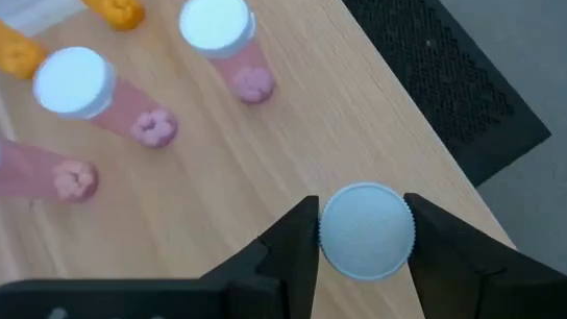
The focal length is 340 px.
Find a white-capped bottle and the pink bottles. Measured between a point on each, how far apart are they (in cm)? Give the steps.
White-capped bottle: at (366, 229), depth ≈ 9.1 cm
Pink bottles: at (225, 40), depth ≈ 12.4 cm
Gap in the image plane ≈ 7.8 cm
Depth gap = 12.4 - 9.1 = 3.3 cm
Distance = √(gap in the image plane² + depth gap²) = √(7.8² + 3.3²) = 8.5 cm
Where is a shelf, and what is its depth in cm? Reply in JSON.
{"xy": [304, 119], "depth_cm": 18.0}
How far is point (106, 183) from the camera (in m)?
0.18
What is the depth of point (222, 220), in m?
0.17
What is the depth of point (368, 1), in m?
0.67
